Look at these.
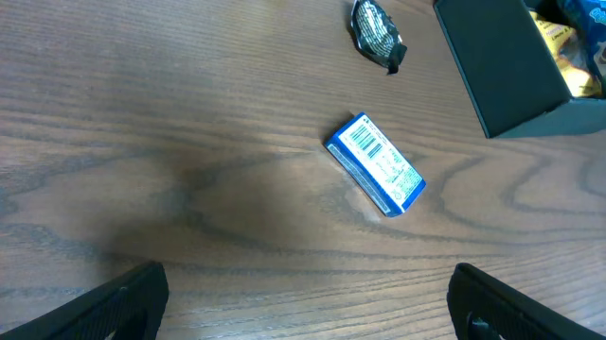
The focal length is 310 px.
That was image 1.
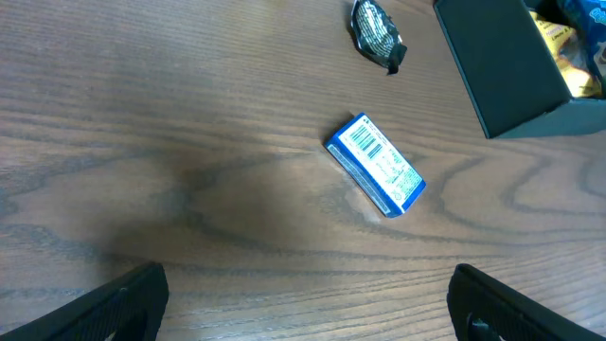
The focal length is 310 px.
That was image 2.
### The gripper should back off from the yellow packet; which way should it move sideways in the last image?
Left.

